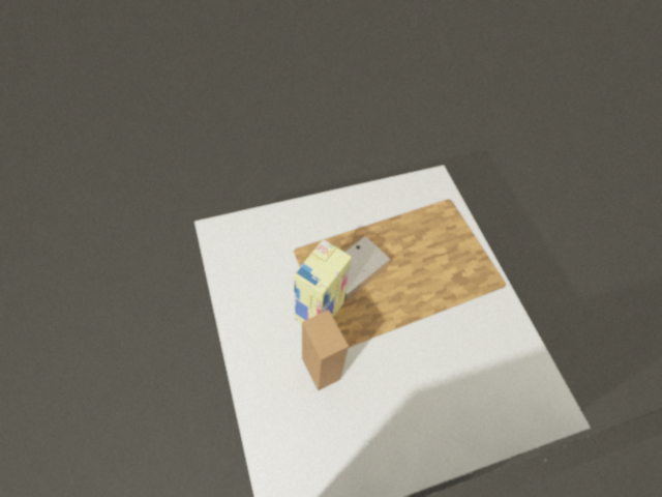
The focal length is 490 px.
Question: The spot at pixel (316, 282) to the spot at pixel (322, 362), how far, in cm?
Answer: Roughly 15.3 cm.

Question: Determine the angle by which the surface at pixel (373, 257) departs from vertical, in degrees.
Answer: Roughly 90°.

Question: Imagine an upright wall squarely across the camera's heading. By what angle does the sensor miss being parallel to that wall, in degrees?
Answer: Roughly 59°.

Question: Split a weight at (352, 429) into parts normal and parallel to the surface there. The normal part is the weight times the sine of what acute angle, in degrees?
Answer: Roughly 90°.

